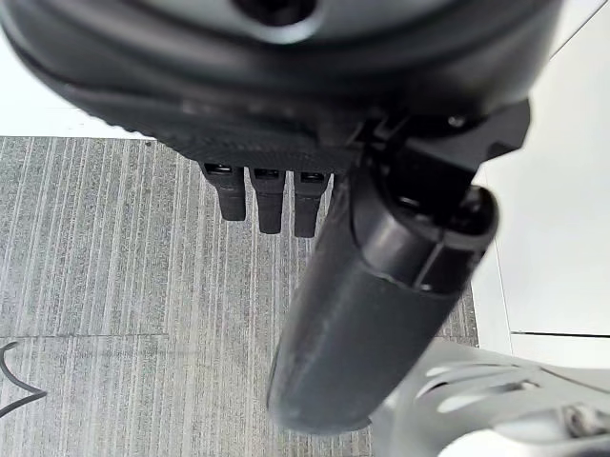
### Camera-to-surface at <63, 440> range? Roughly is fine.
Roughly 49 cm from the viewpoint.

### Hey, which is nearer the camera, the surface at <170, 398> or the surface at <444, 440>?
It looks like the surface at <444, 440> is nearer.

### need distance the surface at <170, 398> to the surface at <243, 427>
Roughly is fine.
The distance is about 14 cm.

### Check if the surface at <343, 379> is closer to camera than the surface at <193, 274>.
yes

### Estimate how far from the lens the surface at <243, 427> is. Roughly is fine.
The depth is 53 cm.

